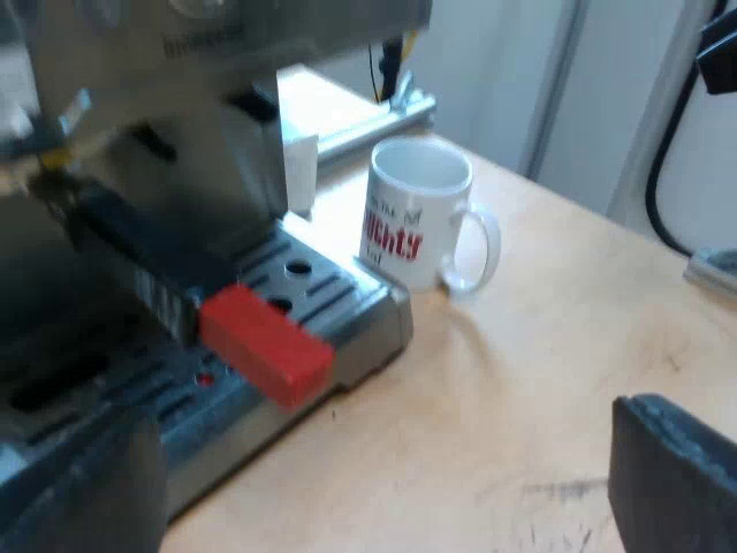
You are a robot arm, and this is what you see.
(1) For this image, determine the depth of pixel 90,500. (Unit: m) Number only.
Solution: 0.09
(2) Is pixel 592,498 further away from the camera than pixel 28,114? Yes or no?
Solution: yes
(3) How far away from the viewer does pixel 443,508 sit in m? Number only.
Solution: 0.42
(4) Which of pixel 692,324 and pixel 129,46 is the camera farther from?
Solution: pixel 692,324
